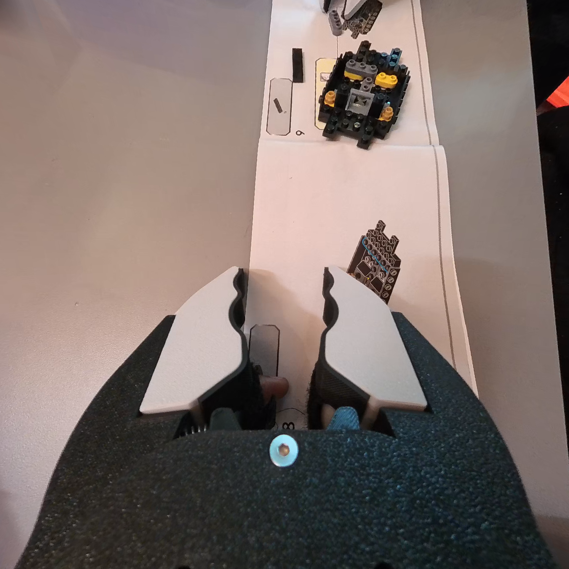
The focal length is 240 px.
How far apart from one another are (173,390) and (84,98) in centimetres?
23.9

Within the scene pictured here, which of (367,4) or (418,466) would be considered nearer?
(418,466)

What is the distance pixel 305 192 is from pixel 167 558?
0.166 m

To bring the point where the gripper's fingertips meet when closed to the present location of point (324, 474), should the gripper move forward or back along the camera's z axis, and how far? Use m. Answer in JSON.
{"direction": "back", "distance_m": 0.098}

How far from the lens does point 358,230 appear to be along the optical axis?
155mm

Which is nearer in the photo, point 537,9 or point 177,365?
point 177,365

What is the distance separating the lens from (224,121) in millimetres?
177

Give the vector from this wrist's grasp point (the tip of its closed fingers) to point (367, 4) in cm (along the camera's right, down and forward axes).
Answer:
(7.2, -23.4, 6.2)

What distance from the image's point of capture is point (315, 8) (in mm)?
207

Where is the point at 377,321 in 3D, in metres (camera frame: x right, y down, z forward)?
(0.034, 0.014, 0.088)

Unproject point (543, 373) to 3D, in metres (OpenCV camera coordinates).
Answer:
(0.145, 0.050, 0.134)

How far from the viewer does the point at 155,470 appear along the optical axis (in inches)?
1.85

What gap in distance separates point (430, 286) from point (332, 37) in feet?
0.715

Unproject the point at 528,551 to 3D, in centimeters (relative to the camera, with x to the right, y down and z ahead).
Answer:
(4.1, 4.5, 4.0)

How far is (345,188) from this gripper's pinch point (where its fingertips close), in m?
0.072

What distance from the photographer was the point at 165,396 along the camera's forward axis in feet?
0.211

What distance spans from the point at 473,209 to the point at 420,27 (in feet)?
0.563

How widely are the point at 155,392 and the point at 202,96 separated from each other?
0.212 meters

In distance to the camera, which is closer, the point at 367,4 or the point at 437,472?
the point at 437,472

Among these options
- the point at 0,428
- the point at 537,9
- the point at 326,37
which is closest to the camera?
the point at 0,428

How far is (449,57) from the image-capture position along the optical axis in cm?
19.5

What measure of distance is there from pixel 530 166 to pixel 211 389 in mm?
247

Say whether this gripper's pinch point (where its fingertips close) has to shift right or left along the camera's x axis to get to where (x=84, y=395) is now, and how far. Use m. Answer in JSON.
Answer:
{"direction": "left", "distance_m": 0.108}

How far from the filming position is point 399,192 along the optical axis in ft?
0.528

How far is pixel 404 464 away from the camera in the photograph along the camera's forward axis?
0.047m

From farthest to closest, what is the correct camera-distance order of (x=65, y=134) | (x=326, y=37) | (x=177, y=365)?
(x=326, y=37), (x=65, y=134), (x=177, y=365)

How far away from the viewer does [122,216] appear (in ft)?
0.514
